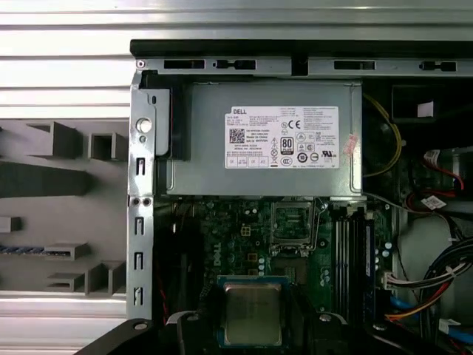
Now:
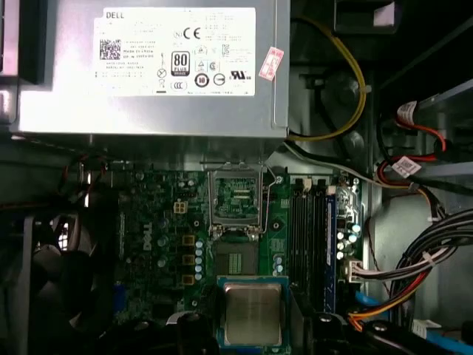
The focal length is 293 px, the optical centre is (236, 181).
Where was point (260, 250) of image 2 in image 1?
[310, 264]
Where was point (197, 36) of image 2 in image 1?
[298, 126]
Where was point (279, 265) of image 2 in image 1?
[327, 276]
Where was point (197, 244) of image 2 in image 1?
[260, 260]
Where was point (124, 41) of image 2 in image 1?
[247, 129]
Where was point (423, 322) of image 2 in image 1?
[446, 321]
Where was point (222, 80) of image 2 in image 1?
[316, 157]
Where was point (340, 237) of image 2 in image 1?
[376, 252]
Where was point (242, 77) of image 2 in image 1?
[330, 155]
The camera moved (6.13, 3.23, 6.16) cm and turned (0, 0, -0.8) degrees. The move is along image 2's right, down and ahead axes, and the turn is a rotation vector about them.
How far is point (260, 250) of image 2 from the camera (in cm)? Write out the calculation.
In image 1: (310, 264)
Lens distortion: small
Without the rotation = (310, 264) rotated by (0, 0, 0.8) degrees = (309, 265)
Shift in x = 309 - 260 = 49 px
Pixels from centre = 309 - 236 = 73 px
Depth = (focal length × move right - pixels from centre × move ahead) / shift = (293 × 6.13 - 73 × 6.16) / 49 = (1796.09 - 449.68) / 49 = 1346.41 / 49 = 27.5 cm
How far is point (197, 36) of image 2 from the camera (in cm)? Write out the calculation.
In image 1: (298, 126)
Lens distortion: small
Without the rotation = (298, 126) rotated by (0, 0, 0.8) degrees = (299, 127)
Shift in x = 299 - 197 = 102 px
Pixels from centre = 299 - 236 = 63 px
Depth = (focal length × move right - pixels from centre × move ahead) / shift = (293 × 6.13 - 63 × 6.16) / 102 = (1796.09 - 388.08) / 102 = 1408.01 / 102 = 13.8 cm
